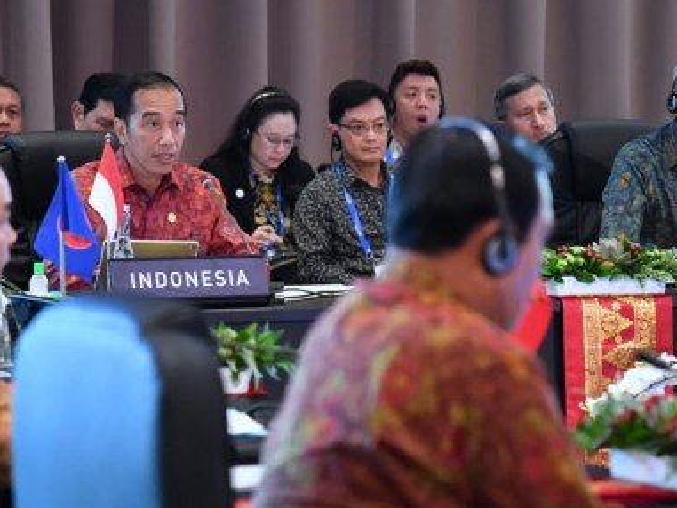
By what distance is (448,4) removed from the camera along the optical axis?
44.9 feet

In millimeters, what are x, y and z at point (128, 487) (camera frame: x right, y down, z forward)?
(-207, 231, 3179)

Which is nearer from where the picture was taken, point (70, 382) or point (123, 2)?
point (70, 382)

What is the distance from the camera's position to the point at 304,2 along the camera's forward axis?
42.7 ft

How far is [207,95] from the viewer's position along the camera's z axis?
1278 centimetres

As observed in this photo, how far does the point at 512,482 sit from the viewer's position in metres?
2.59

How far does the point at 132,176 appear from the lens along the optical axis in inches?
348

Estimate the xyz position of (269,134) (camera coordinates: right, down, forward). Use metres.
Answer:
(-0.23, -0.40, 10.60)

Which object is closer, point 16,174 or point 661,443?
point 661,443

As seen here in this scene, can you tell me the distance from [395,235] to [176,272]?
4.28 meters

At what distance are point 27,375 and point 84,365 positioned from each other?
9.8 inches

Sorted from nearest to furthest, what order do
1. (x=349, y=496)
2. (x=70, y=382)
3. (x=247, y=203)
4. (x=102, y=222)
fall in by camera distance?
(x=349, y=496)
(x=70, y=382)
(x=102, y=222)
(x=247, y=203)

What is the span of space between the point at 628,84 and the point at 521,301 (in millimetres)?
11174

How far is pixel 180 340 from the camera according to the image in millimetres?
3206

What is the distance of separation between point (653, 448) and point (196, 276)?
127 inches

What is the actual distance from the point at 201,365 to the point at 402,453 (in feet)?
1.93

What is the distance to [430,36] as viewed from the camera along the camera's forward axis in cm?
1369

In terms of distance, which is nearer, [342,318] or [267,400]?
[342,318]

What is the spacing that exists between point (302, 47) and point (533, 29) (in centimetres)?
124

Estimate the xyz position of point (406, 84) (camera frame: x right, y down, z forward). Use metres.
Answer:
(0.24, -0.60, 11.36)

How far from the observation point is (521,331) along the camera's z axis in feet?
17.8

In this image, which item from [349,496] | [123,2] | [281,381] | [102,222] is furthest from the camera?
[123,2]

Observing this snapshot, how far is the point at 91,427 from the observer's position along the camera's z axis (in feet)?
10.9
